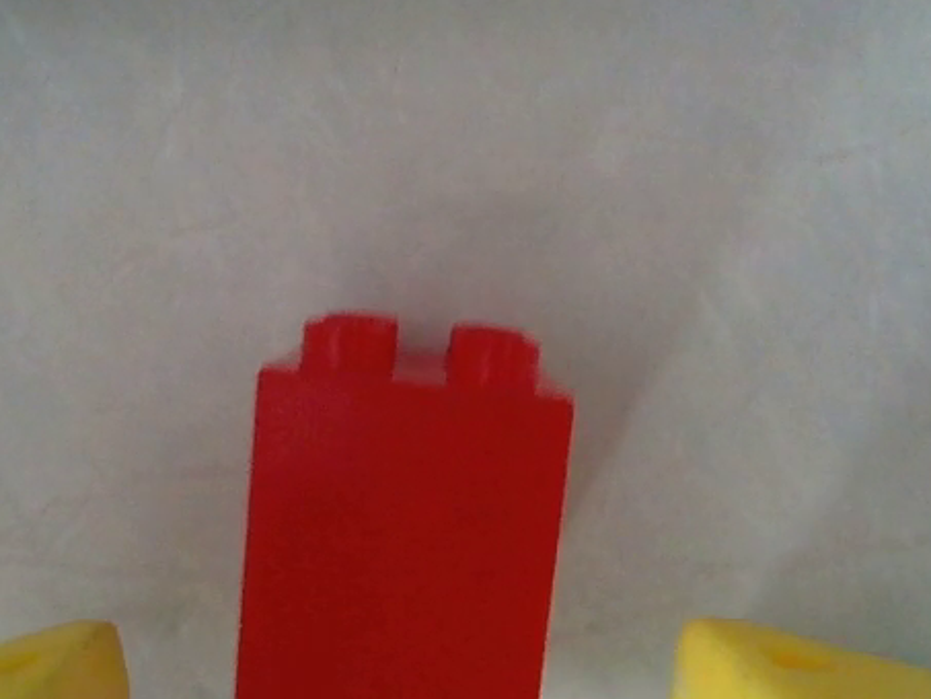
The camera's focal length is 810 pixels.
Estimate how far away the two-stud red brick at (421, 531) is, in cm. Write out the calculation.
True span: about 3.1 cm
Edge pixels: (246, 513), (557, 546)
Span in the image = sqrt((557 - 246)^2 + (546 - 513)^2) = 313 px
Depth = focal length * true span / span in the image = 810 * 3.1 / 313 = 8.0 cm
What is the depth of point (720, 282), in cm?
10.7
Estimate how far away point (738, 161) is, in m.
0.105
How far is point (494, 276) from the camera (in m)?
0.109
